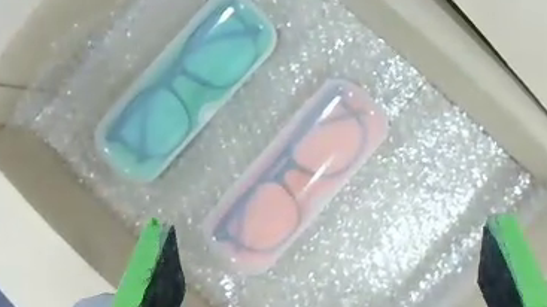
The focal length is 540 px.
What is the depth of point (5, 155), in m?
0.348
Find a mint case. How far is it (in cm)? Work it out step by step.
Pixel: (188, 88)
Edges: (112, 166), (257, 8)
Apparent size = sqrt((257 - 112)**2 + (166 - 8)**2) = 214 px
True size ~ 17.4 cm
Depth = focal length * true size / apparent size = 540 * 17.4 / 214 = 43.9 cm
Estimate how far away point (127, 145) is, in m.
0.415
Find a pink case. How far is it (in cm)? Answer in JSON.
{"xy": [297, 178], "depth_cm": 41.4}
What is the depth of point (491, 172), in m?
0.410
